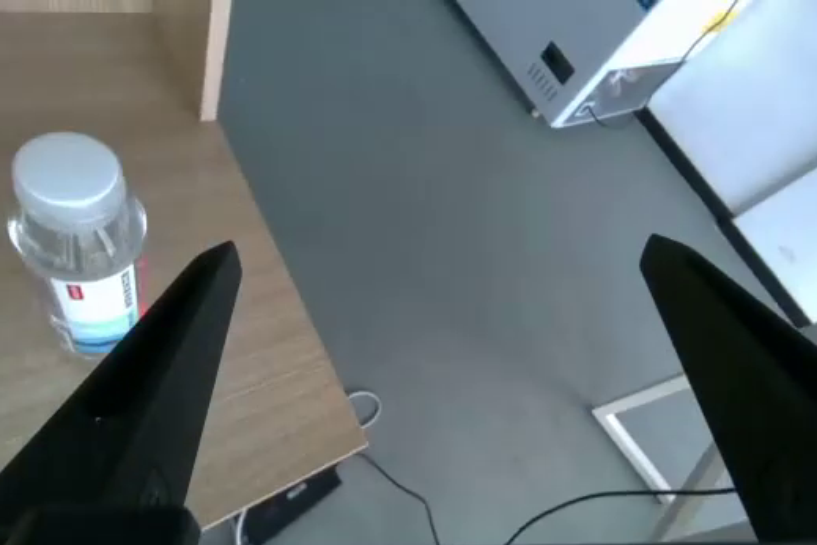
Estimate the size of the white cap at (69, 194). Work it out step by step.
Real span ≈ 4.3 cm
Edge pixels: (69, 133), (69, 230)
Span in pixels = 230 - 133 = 97 px
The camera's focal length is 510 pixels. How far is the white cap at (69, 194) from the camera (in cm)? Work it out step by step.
Distance = focal length · real span / span in pixels = 510 · 4.3 / 97 = 22.6 cm
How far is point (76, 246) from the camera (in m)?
0.232
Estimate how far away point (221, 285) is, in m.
0.107
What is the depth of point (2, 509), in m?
0.061
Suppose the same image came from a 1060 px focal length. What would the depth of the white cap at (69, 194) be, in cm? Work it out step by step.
Distance = focal length · real span / span in pixels = 1060 · 4.3 / 97 = 47.0 cm
